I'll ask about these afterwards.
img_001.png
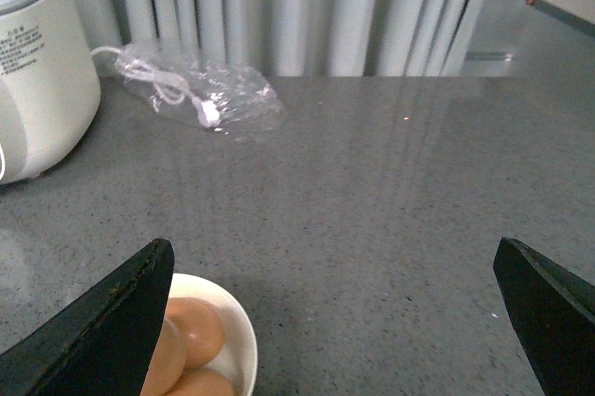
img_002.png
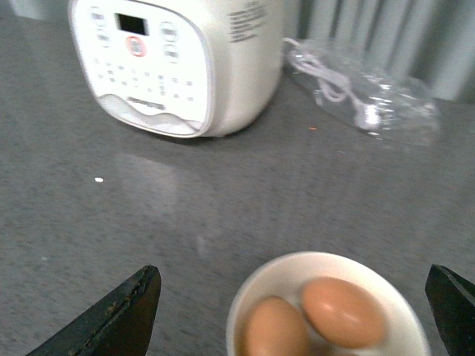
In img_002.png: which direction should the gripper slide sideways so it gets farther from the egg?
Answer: left
